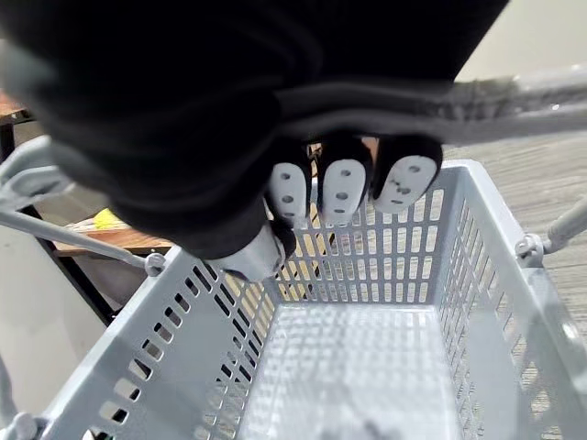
range delta the spot at 313,307 minus the spot at 209,276	116 millimetres
distance camera to the spot at 431,169	72 millimetres
real distance the spot at 313,307 to the spot at 495,197	265 millimetres
the spot at 395,297 distance from viewpoint	353 millimetres
